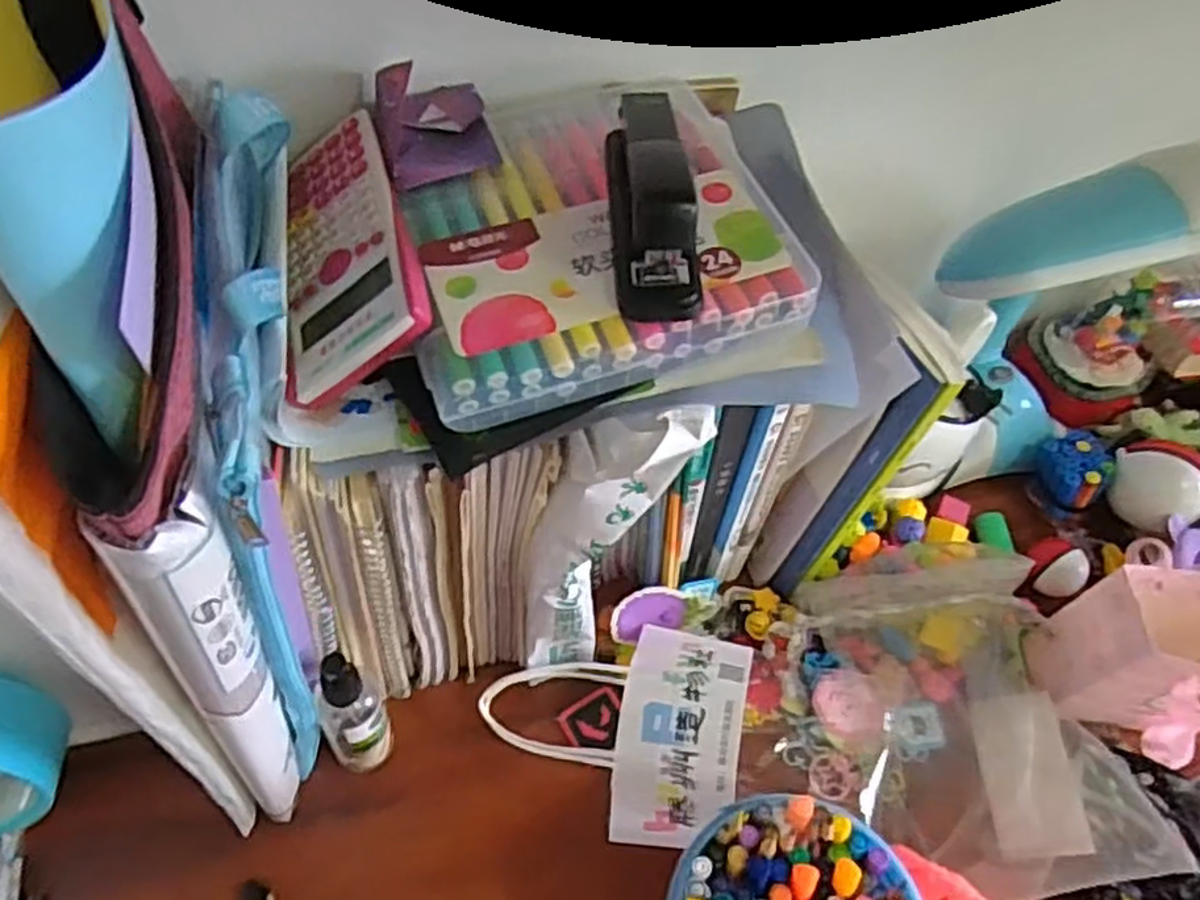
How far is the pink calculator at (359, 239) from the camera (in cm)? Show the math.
Opposite edges: (357, 110), (357, 384)
Real size ≈ 13.5 cm
Apparent size = 384 - 110 = 274 px
Focal length ≈ 850 px
Depth = focal length · real size / apparent size = 850 · 13.5 / 274 = 41.9 cm
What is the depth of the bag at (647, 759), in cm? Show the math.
Opposite edges: (478, 711), (744, 711)
Real size ≈ 18.0 cm
Apparent size = 744 - 478 = 266 px
Depth = focal length · real size / apparent size = 850 · 18.0 / 266 = 57.5 cm
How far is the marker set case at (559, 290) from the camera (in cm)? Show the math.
Opposite edges: (417, 361), (801, 243)
Real size ≈ 20.6 cm
Apparent size = √((801 - 417)² + (361 - 243)²) = 402 px
Depth = focal length · real size / apparent size = 850 · 20.6 / 402 = 43.6 cm
